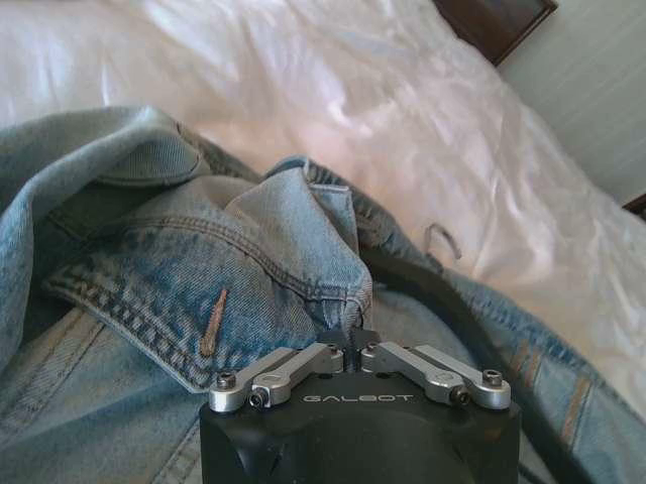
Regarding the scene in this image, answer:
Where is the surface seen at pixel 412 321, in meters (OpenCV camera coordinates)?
(0.077, 0.065, 0.346)

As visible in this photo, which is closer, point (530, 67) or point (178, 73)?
point (178, 73)

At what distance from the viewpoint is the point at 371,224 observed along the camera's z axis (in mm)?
333

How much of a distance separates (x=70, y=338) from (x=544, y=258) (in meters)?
0.604

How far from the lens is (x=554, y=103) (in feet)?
9.764

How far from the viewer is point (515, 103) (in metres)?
1.217

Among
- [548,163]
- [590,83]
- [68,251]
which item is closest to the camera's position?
[68,251]

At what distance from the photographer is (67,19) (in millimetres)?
280

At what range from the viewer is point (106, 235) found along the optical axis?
20.5 centimetres

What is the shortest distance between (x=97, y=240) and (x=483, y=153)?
653 millimetres

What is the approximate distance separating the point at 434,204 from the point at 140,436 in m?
0.404

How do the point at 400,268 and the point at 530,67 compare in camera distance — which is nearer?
the point at 400,268

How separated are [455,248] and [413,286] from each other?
15.0cm

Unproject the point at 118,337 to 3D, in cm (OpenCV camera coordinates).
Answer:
(-9.7, 4.3, 18.6)

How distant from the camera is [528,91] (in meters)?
2.990

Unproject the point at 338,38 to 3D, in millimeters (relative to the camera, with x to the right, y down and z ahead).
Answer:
(23, -324, 619)

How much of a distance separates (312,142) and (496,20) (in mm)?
2626

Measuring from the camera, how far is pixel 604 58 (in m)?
2.731

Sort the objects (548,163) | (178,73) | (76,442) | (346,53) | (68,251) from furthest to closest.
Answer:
1. (548,163)
2. (346,53)
3. (178,73)
4. (68,251)
5. (76,442)

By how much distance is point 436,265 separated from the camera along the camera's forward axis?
0.408 metres

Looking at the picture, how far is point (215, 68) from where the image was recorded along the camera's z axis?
372 mm

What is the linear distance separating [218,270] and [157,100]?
17.8 centimetres

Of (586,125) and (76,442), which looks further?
(586,125)
